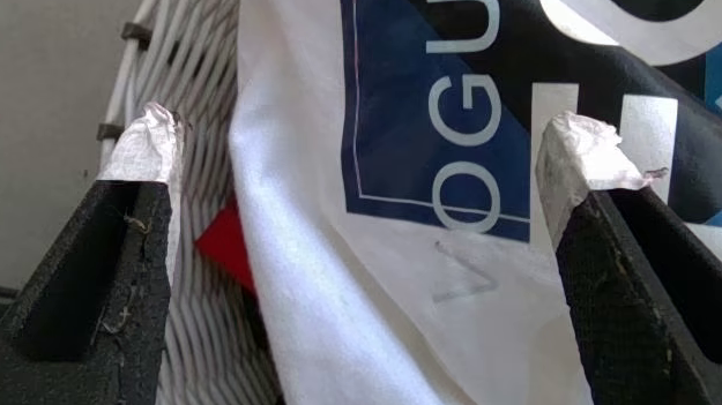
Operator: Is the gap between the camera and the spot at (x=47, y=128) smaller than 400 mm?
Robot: no
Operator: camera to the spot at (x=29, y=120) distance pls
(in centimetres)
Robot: 62.0 cm
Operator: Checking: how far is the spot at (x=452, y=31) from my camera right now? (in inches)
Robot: 6.3 in
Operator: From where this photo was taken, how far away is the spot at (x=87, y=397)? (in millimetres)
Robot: 69 mm
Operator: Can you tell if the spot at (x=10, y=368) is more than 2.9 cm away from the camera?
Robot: yes
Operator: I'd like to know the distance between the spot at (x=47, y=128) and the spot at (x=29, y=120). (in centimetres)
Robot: 1.9 cm
